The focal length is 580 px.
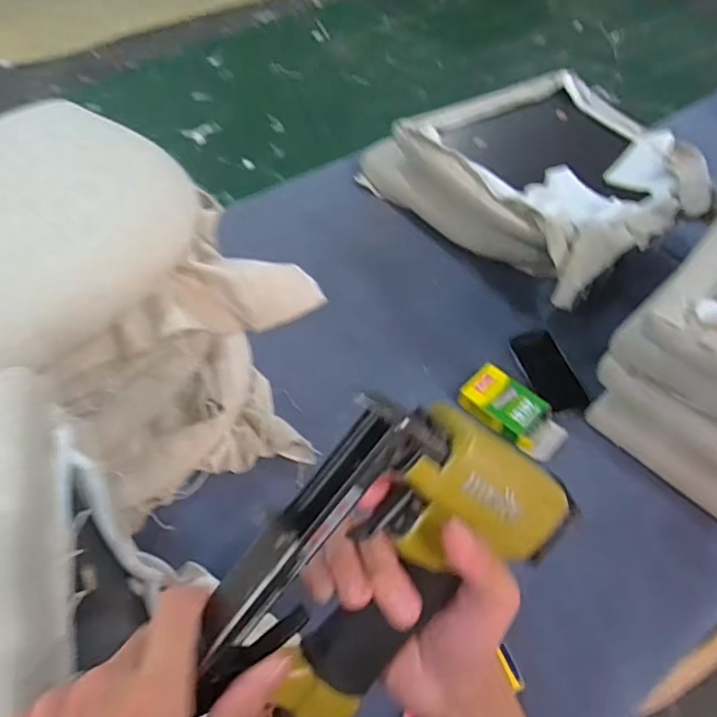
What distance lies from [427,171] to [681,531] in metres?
0.742

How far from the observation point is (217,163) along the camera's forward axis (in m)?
2.620

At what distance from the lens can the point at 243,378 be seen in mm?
899

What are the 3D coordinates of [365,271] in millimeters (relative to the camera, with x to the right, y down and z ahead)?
(14, -156, 1045)

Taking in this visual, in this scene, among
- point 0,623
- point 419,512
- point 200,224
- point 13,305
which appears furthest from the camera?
point 200,224

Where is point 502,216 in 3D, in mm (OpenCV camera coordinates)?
(248, -245, 995)

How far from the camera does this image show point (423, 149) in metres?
1.089

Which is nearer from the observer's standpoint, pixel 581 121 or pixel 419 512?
pixel 419 512

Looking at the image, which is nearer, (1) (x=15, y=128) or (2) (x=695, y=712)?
(1) (x=15, y=128)

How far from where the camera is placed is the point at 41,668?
1.046 ft

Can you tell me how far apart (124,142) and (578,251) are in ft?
2.217

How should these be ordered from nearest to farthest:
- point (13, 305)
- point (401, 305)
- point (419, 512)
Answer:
point (419, 512) → point (13, 305) → point (401, 305)

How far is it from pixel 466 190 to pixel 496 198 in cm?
8.6

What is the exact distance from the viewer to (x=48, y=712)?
229 mm

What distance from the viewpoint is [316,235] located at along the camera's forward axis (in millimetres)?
1117

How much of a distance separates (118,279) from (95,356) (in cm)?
8.8

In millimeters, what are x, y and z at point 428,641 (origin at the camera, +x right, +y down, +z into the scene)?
(36, 145, 300)

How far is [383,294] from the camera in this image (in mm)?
1018

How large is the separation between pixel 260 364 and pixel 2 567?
672mm

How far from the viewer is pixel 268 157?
8.645 feet

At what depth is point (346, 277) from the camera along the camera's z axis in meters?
1.041

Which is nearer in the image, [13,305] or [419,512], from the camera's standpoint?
[419,512]

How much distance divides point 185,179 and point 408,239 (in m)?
0.513
